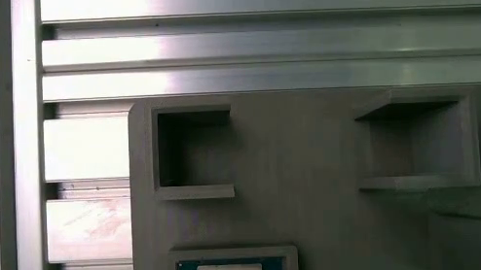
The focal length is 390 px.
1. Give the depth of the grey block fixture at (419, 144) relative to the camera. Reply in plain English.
About 0.177 m.
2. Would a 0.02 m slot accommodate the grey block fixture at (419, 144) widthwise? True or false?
False.
